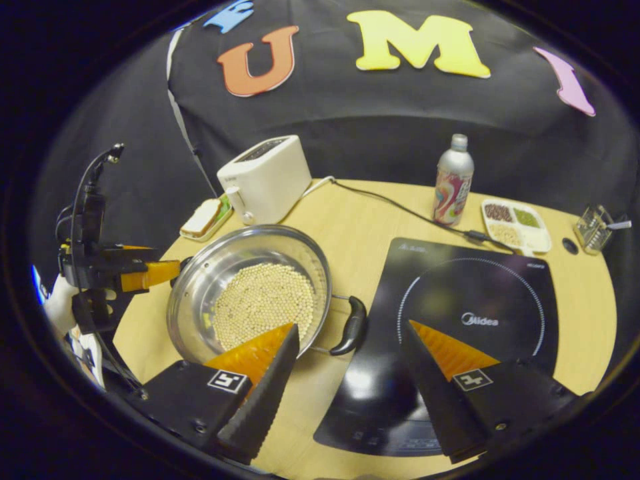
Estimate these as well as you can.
Which of point (286, 359) and point (226, 187) is at the greater distance from the camera? Tell me briefly. Of the two, point (286, 359) and point (226, 187), the farther is point (226, 187).
Let me know the depth of point (213, 323). In cm, please. Tell me briefly. The depth of point (213, 323) is 29.0 cm.
Say the depth of point (249, 252). In cm, please. Tell me briefly. In camera coordinates, point (249, 252) has a depth of 36.0 cm.
